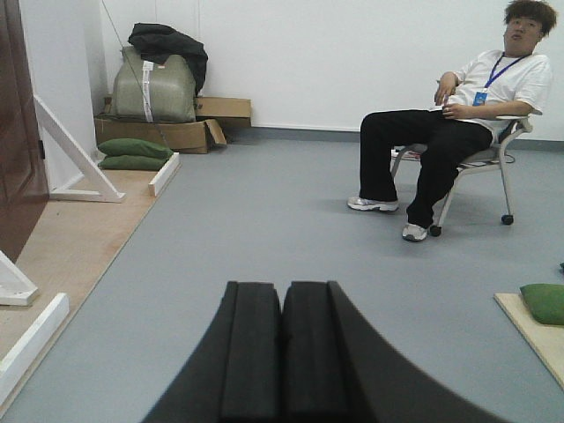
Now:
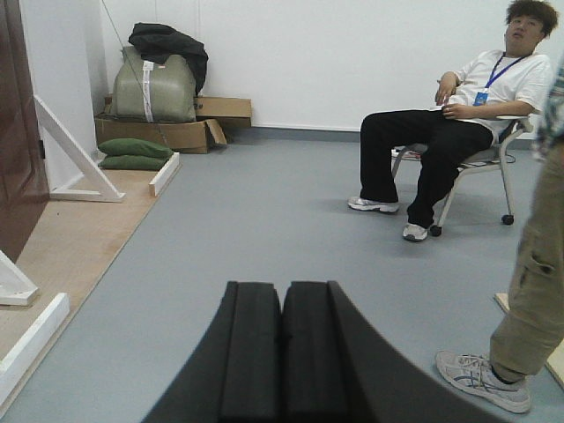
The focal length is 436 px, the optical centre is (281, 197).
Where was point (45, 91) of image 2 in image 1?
[45, 91]
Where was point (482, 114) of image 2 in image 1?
[482, 114]
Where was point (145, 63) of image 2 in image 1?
[145, 64]
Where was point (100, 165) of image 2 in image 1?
[99, 165]
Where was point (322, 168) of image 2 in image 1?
[322, 168]
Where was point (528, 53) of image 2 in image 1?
[527, 53]
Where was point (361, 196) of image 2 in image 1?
[361, 196]
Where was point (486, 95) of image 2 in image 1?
[485, 95]
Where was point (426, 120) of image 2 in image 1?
[426, 120]
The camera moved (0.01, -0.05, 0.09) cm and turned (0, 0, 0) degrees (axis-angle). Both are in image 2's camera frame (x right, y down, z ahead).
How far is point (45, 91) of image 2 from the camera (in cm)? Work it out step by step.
Match in image 1: (45, 91)
Lens distortion: small
Corrected for the turn = (45, 91) rotated by (0, 0, 0) degrees = (45, 91)
Disparity in x = 45 - 45 = 0 px, too small to triangulate
Estimated depth ~ 233.6 cm
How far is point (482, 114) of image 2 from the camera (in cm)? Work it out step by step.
Match in image 1: (482, 114)
Lens distortion: small
Corrected for the turn = (482, 114) rotated by (0, 0, 0) degrees = (482, 114)
Disparity in x = 482 - 482 = 0 px, too small to triangulate
Estimated depth ~ 217.7 cm
